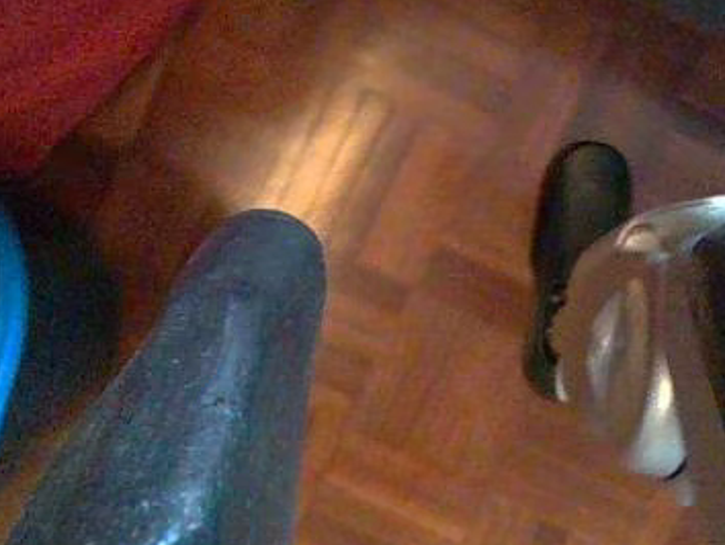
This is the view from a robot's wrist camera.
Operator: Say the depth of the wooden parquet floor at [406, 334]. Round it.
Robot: Estimated at 0.67 metres.
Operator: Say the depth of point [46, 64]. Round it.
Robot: Estimated at 0.51 metres.
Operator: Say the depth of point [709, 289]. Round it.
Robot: Estimated at 0.09 metres.
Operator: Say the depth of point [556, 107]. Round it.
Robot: Estimated at 0.63 metres.
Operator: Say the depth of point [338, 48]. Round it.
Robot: Estimated at 0.64 metres.
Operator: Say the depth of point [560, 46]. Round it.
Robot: Estimated at 0.62 metres.
